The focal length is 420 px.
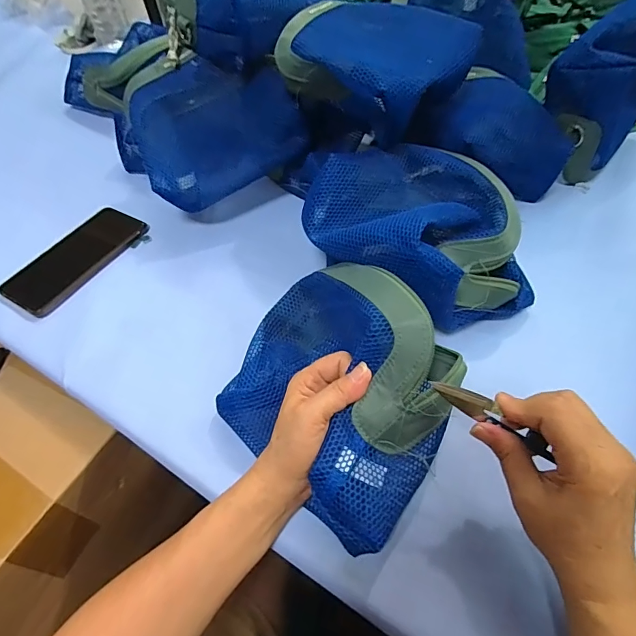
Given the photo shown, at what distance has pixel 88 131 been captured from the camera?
74.2cm

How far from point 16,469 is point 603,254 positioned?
63.3 centimetres

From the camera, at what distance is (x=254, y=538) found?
0.30m

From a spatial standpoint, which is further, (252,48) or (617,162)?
(617,162)

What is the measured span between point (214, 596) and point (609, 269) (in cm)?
47.5

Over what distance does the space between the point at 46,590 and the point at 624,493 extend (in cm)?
50.2

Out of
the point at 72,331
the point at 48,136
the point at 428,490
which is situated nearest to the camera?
the point at 428,490

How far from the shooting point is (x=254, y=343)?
0.38 m

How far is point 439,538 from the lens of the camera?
31.3 cm

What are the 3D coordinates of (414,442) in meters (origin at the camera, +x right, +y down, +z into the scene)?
(0.070, 0.090, 0.305)

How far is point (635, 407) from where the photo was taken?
365 mm

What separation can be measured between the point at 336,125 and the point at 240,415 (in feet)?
1.08

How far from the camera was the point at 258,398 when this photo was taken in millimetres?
368

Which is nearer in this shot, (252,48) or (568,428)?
(568,428)

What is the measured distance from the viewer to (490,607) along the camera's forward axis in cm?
28.7

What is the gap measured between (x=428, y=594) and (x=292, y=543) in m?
0.10

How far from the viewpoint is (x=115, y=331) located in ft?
1.46

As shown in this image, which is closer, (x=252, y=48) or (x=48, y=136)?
(x=252, y=48)

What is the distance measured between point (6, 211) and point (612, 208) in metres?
0.80

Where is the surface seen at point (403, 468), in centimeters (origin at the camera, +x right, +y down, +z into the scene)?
(6.1, 10.8, 30.2)

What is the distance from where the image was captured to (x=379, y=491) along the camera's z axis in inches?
11.42

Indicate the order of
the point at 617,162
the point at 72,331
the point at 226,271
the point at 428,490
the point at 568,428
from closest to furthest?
the point at 568,428
the point at 428,490
the point at 72,331
the point at 226,271
the point at 617,162

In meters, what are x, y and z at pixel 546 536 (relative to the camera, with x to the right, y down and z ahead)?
(0.134, 0.128, 0.246)
